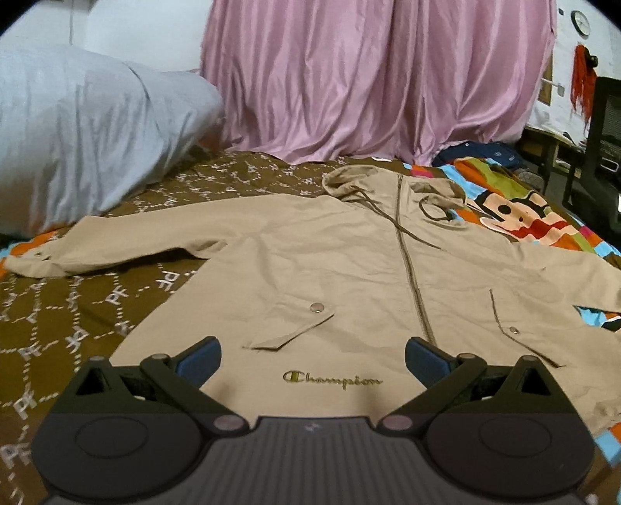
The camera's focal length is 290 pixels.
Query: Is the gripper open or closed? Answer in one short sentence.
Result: The gripper is open, with its two fingers apart.
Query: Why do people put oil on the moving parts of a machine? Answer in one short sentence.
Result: Oil reduces friction and wear between the moving parts.
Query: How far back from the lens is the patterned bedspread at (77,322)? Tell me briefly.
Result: From the viewpoint of this photo, the patterned bedspread at (77,322) is 9 in away.
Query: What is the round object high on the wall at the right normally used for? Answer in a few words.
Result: telling the time
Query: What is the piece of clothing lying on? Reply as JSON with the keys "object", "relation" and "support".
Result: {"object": "beige jacket", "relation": "on", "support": "patterned bedspread"}
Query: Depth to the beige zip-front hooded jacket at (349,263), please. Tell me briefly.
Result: From the lens, the beige zip-front hooded jacket at (349,263) is about 15 in away.
